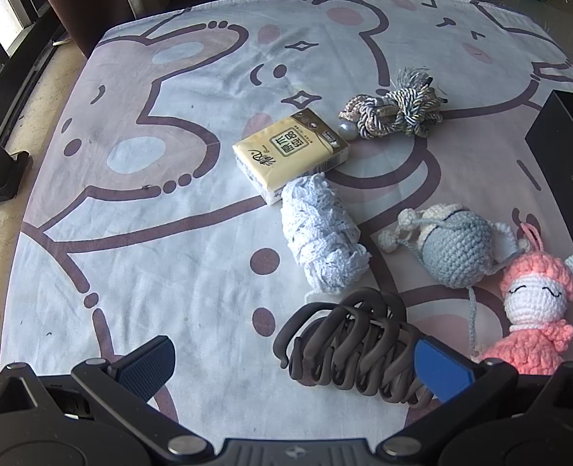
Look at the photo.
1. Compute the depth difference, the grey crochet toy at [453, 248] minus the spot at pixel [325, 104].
About -11.9 cm
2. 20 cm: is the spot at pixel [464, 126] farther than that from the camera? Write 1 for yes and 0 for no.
1
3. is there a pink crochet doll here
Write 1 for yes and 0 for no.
1
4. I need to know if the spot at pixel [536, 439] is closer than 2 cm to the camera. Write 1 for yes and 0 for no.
0
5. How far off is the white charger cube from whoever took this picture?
White charger cube not found
